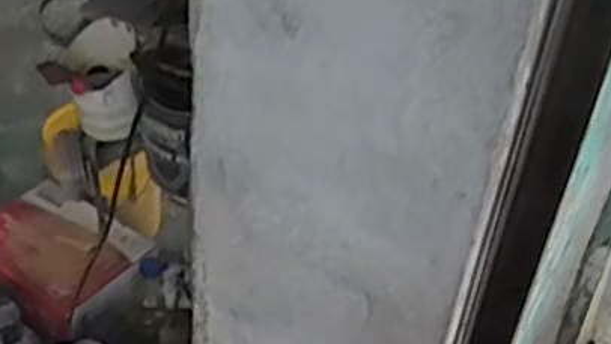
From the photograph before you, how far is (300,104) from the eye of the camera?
750 mm

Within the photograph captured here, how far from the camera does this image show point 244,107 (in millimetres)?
783

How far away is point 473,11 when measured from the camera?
64.1cm

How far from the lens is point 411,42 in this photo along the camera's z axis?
67.3cm

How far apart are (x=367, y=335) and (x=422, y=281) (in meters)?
0.09

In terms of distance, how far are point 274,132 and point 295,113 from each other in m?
0.03

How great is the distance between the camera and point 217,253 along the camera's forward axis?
885 mm

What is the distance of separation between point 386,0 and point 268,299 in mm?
332

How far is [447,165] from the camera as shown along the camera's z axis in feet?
2.32

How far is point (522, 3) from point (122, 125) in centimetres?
71.2

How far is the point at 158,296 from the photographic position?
1.71 metres

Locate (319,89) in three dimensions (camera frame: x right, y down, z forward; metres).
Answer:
(0.010, -0.062, 0.731)

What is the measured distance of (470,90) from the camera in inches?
26.36

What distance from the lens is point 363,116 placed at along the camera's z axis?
72.2 cm

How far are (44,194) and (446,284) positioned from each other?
1386 mm

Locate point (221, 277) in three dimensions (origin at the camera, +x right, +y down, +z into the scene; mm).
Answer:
(-80, 101, 899)

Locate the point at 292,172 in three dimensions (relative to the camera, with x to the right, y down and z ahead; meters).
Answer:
(-0.011, 0.001, 0.792)
